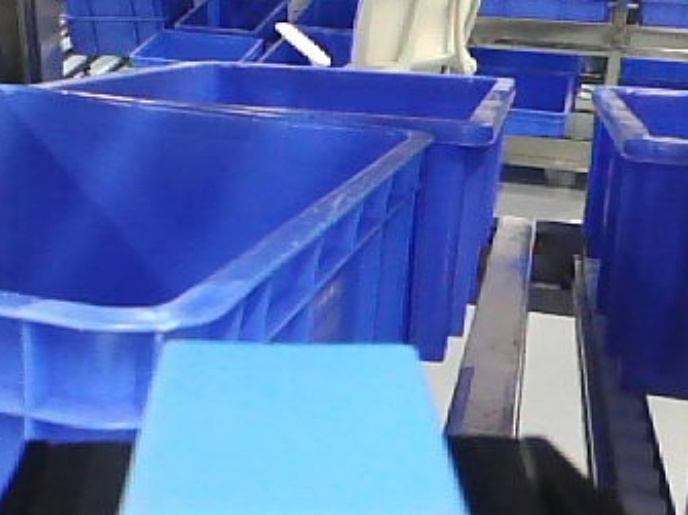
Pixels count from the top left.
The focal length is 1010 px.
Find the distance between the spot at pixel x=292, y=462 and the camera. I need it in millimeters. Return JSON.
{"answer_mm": 92}
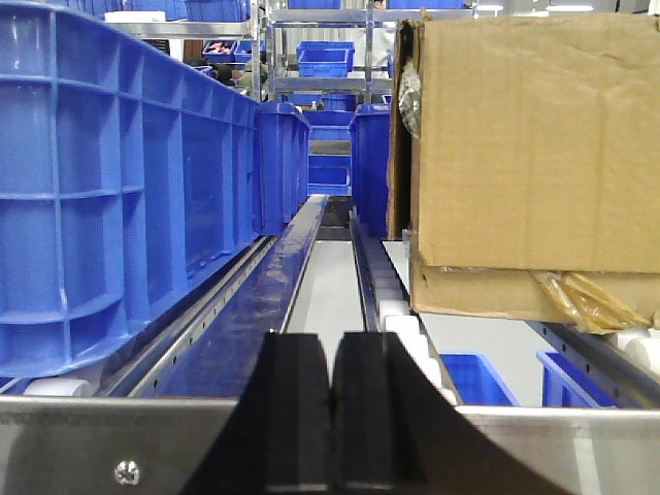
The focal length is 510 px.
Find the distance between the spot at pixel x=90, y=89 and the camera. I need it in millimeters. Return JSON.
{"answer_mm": 234}
